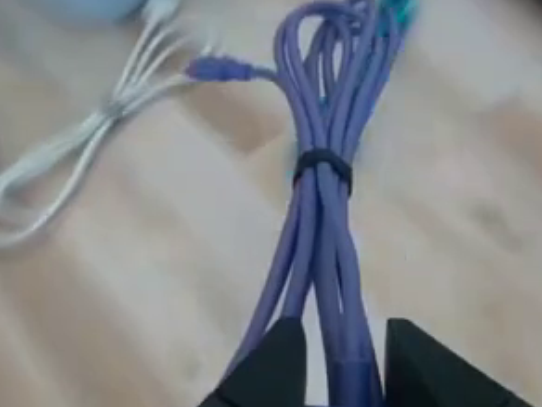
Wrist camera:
[INFO] pixel column 518, row 205 distance from lens: 32 centimetres.
[INFO] pixel column 496, row 341 or pixel column 401, row 192 in front: Pixel column 496, row 341.
[INFO] est. distance pixel column 533, row 214 to pixel column 0, row 383: 27 centimetres.
[INFO] pixel column 114, row 387 depth (from camera): 26 centimetres.
[INFO] viewer distance to pixel column 533, row 214: 31 centimetres.
[INFO] pixel column 424, row 183 observed depth: 33 centimetres.
[INFO] estimated depth of pixel column 0, row 383: 26 centimetres.
